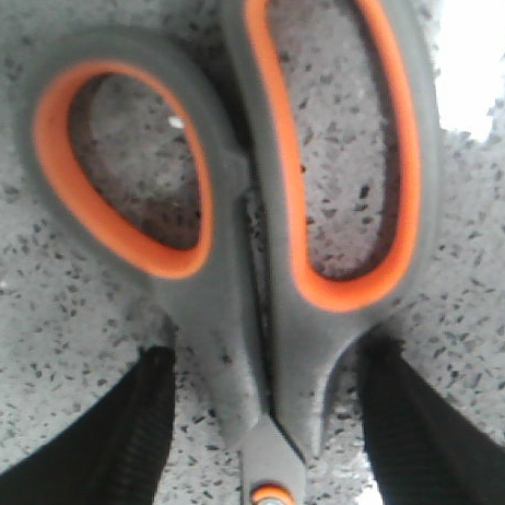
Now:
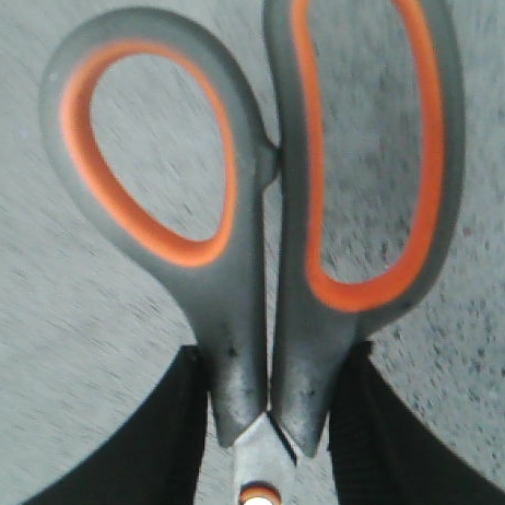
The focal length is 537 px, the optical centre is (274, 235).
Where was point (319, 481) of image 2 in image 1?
out of view
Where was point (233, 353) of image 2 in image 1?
moved
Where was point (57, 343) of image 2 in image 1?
out of view
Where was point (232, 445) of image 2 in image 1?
moved
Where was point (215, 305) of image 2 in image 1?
moved
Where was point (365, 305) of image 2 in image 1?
moved
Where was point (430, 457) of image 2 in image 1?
on the gripper
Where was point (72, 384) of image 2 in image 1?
out of view
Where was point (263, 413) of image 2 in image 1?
moved
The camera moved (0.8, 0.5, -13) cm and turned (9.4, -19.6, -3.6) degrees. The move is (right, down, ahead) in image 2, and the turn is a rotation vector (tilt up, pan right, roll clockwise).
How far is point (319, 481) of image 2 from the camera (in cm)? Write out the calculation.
Match in image 1: out of view, so can't triangulate
Depth: about 26.1 cm
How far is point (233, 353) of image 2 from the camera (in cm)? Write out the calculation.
Match in image 1: it moved, so can't triangulate
Depth: about 10.2 cm
